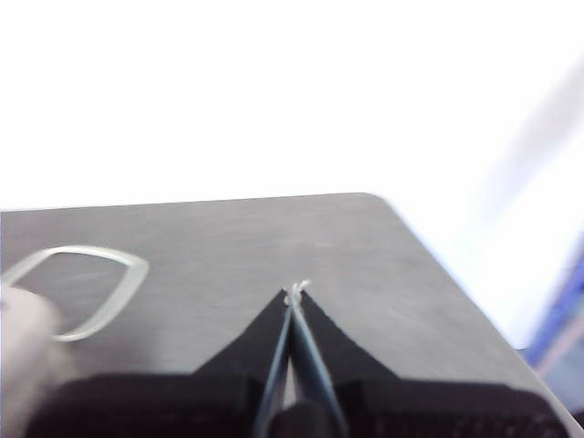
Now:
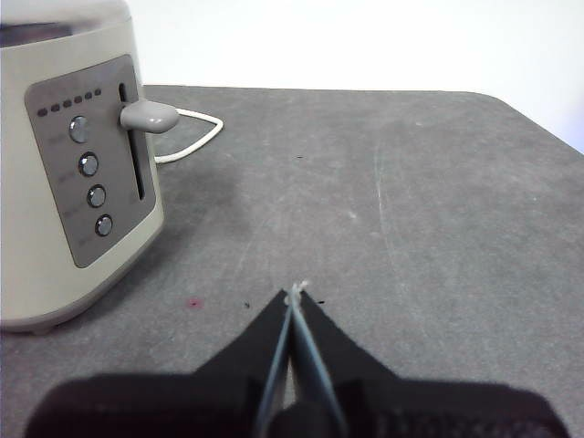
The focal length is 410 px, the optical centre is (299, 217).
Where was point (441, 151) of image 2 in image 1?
[343, 285]
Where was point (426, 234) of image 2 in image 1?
hidden
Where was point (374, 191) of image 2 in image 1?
hidden
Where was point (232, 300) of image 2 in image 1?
out of view
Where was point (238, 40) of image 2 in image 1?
[155, 165]
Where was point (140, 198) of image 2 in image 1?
out of view
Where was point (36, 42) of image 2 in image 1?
out of view
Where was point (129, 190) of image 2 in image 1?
out of view
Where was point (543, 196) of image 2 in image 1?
[421, 338]
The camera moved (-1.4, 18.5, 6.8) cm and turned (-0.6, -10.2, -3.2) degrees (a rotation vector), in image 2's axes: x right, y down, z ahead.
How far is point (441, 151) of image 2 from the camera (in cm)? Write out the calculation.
In image 1: (343, 285)
Lens distortion: small
With the camera's turn undone = (343, 285) rotated by (0.6, 10.2, 3.2) degrees = (415, 287)
Shift in y = 287 - 151 = 136 px
Pixels from centre = 287 - 217 = 70 px
Depth = (focal length * move down - pixels from centre * move ahead) / shift = (410 * 18.5 - 70 * 6.8) / 136 = (7585 - 476) / 136 = 7109 / 136 = 52.3 cm
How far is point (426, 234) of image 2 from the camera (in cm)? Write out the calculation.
In image 1: hidden, so can't triangulate
Depth by eye: about 36.9 cm
